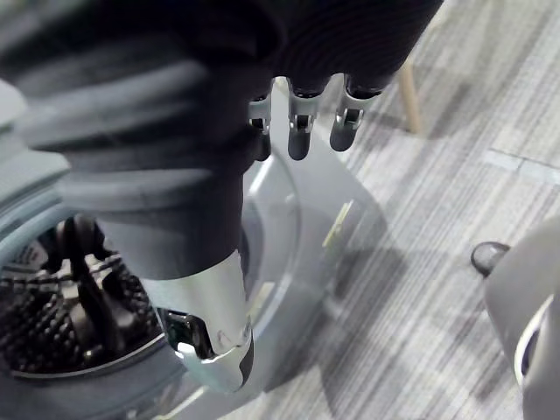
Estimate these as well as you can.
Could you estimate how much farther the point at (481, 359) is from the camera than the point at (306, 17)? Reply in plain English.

Estimated 0.389 m.

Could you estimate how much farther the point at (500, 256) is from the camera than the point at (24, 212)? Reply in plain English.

Estimated 0.245 m.

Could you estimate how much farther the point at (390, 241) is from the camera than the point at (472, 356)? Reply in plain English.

Estimated 0.111 m.

